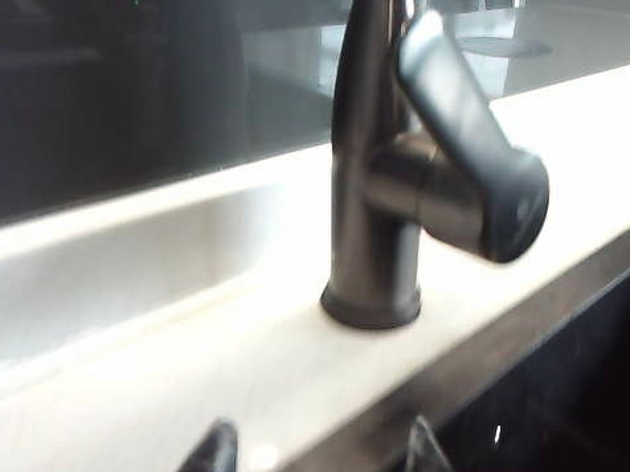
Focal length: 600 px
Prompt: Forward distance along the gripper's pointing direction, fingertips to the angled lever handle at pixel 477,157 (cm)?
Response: 10.5

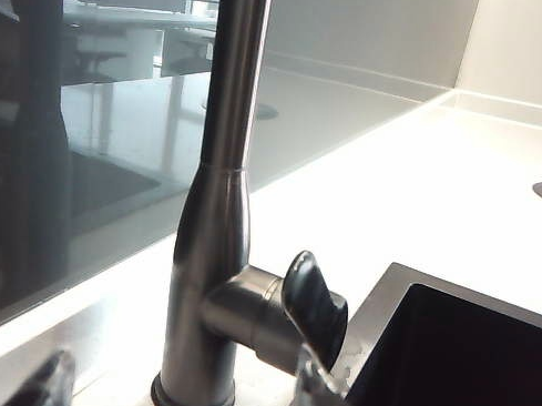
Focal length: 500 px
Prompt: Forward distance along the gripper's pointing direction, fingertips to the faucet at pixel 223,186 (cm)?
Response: 14.7

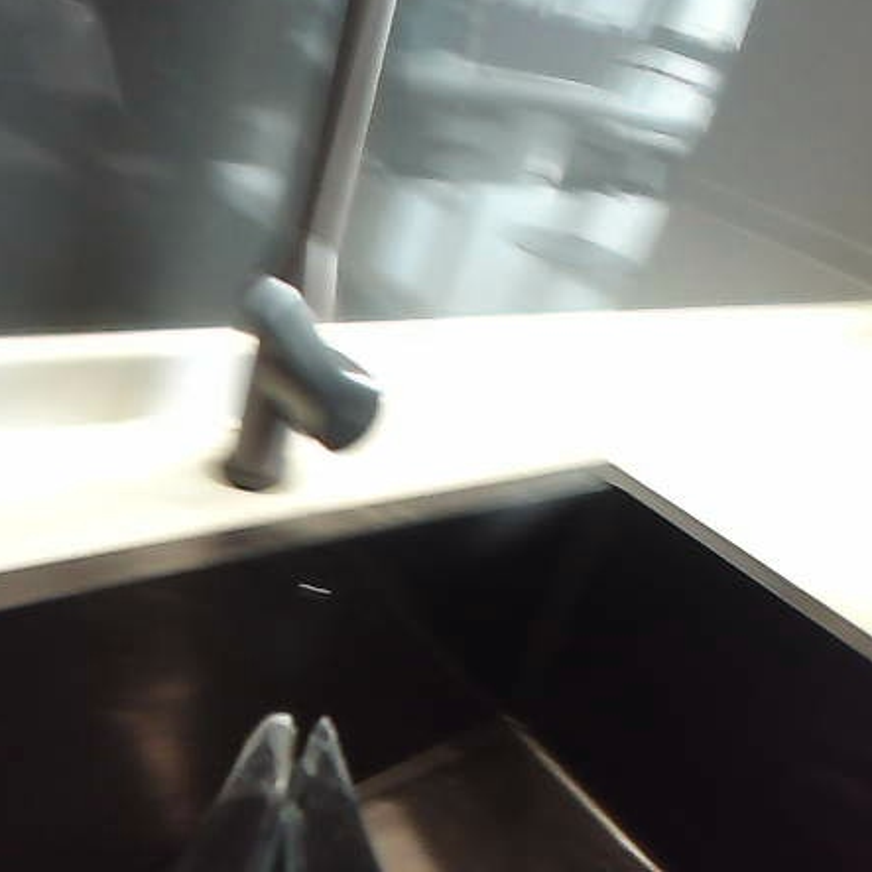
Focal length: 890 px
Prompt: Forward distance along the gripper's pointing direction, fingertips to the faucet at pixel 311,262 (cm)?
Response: 36.3

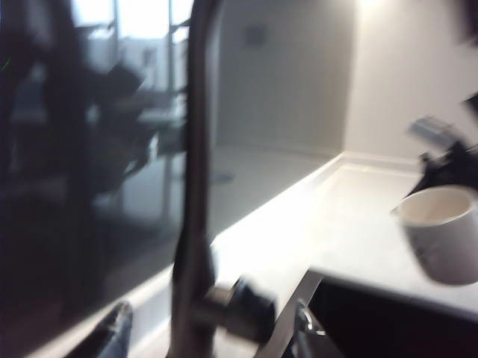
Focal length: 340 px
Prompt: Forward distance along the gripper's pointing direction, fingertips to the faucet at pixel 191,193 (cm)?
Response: 17.4

